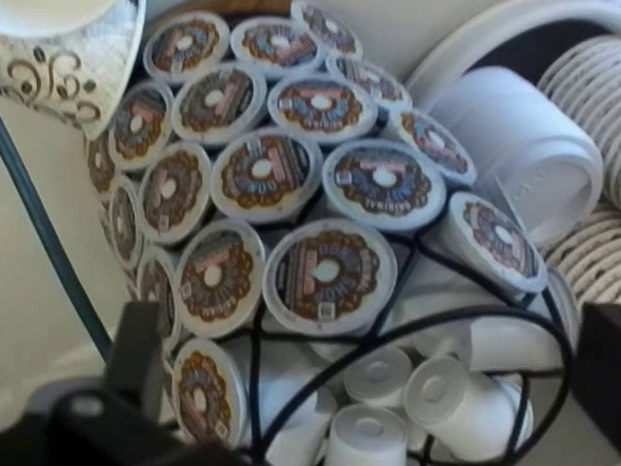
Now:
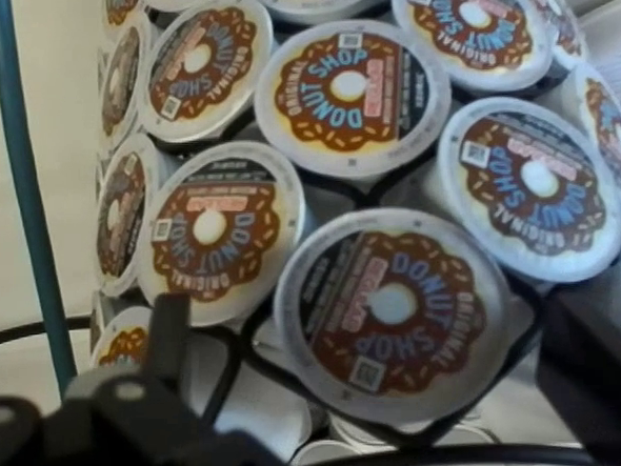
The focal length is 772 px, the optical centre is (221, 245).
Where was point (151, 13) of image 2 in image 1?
[127, 174]
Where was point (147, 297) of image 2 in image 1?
[194, 331]
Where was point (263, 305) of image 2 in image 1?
[260, 303]
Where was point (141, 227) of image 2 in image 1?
[173, 296]
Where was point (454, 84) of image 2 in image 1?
[320, 145]
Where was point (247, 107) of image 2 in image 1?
[209, 203]
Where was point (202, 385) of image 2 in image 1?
[243, 365]
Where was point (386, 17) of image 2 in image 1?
[270, 123]
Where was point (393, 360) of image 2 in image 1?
[337, 298]
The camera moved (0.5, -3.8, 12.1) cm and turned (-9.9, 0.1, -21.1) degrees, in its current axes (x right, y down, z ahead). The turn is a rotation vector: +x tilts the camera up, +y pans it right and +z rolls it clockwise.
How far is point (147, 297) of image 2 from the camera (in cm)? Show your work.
Same point in image 1: (194, 331)
Lens distortion: small
With the camera's turn undone = (194, 331) rotated by (9.9, -0.1, 21.1) degrees = (188, 184)
Shift in y = 184 − 297 = -113 px
Pixels from centre = 184 − 245 = -61 px
Depth = (focal length × move down − pixels from centre × move ahead) ÷ shift = (772 × (-3.8) − (-61) × 12.1) ÷ (-113) = (-2933.6 − (-738.1)) ÷ (-113) = -2195.5 ÷ (-113) = 19.4 cm
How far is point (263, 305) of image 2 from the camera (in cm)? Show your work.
Same point in image 1: (260, 303)
Lens distortion: small
With the camera's turn undone = (260, 303) rotated by (9.9, -0.1, 21.1) degrees = (260, 182)
Shift in y = 182 − 305 = -123 px
Pixels from centre = 182 − 245 = -63 px
Depth = (focal length × move down − pixels from centre × move ahead) ÷ shift = (772 × (-3.8) − (-63) × 12.1) ÷ (-123) = (-2933.6 − (-762.3)) ÷ (-123) = -2171.3 ÷ (-123) = 17.7 cm
